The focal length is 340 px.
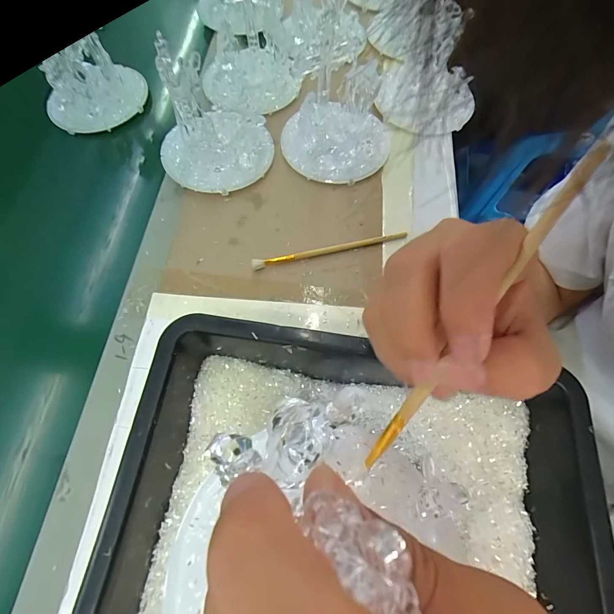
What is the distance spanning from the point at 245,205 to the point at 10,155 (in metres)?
0.352

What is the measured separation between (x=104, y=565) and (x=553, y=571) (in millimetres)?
258

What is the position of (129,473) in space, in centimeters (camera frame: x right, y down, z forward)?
(-10.1, 9.5, 19.4)

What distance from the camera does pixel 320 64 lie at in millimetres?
346

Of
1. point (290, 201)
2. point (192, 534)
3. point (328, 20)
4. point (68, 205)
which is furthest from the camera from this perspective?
point (68, 205)

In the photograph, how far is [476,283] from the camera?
0.121 m

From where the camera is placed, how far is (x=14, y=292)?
61.1 cm

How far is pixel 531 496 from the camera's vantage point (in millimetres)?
229

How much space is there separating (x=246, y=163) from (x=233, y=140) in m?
0.032

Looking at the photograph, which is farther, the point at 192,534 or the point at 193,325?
the point at 193,325

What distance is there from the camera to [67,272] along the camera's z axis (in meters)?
0.626

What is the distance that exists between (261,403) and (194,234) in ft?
0.675

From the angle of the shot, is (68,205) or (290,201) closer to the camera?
(290,201)

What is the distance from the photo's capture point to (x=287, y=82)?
0.437 metres

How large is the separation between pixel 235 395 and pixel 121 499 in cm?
9.5

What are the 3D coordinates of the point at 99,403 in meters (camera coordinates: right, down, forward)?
(-0.182, 0.085, 0.297)

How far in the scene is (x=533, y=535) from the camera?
219 mm

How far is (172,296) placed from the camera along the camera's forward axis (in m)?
0.336

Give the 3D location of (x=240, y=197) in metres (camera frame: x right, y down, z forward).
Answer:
(-0.076, -0.125, 0.385)

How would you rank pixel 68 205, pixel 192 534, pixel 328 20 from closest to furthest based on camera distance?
pixel 192 534
pixel 328 20
pixel 68 205

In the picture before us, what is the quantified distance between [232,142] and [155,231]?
13.6cm

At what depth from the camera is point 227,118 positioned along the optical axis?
1.353 ft
